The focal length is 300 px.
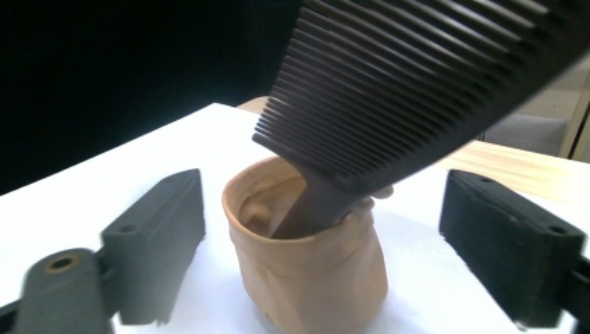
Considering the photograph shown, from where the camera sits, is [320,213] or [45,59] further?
[45,59]

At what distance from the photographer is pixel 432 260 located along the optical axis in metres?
0.192

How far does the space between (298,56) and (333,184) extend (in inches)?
1.76

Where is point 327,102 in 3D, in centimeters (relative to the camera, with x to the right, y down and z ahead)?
(0.8, -1.5, 6.9)

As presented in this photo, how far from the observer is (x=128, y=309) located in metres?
0.064

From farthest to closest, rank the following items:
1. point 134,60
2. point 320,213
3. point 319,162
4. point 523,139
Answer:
point 523,139 > point 134,60 > point 320,213 > point 319,162

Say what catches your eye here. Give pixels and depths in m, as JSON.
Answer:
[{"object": "pot", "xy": [313, 272], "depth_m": 0.126}]

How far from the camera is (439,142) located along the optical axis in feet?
0.235

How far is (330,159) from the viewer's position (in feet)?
0.303

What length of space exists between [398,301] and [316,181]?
11.3cm

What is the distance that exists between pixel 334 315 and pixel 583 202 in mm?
232

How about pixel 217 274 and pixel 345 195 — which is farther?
pixel 217 274

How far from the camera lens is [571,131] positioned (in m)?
1.093

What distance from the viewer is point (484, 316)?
0.518 ft

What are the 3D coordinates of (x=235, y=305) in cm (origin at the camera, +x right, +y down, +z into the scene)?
(-3.7, 8.7, 18.8)

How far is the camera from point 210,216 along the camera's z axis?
10.50 inches

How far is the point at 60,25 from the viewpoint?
69.7cm

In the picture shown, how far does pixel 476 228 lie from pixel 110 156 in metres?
0.456
